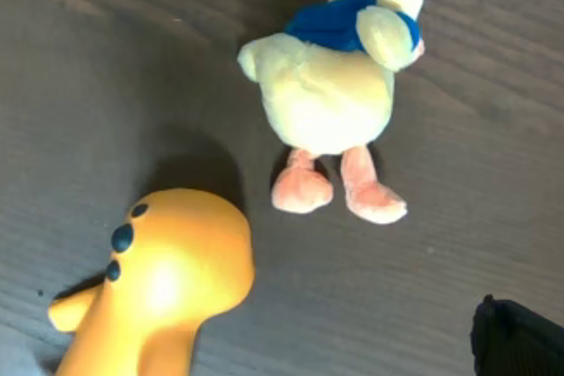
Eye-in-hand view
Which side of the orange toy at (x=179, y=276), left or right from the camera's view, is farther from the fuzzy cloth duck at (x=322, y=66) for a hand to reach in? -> left
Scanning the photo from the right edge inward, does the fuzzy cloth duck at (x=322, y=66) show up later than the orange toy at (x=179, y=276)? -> no
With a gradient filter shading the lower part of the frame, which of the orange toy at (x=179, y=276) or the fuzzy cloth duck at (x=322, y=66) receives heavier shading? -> the orange toy
